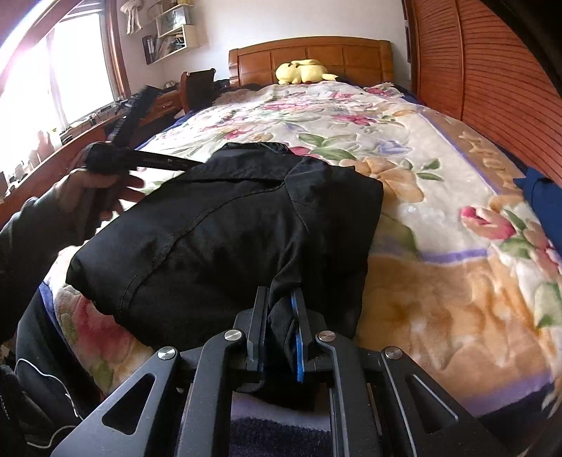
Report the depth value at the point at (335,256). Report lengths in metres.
About 0.16 metres.

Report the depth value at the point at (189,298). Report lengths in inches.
About 5 inches.

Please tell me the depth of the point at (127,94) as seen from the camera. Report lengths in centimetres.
It's about 127 centimetres away.

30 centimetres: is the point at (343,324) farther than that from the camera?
No

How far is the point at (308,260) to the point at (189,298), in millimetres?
Best guess: 83 millimetres.

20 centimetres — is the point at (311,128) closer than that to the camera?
No

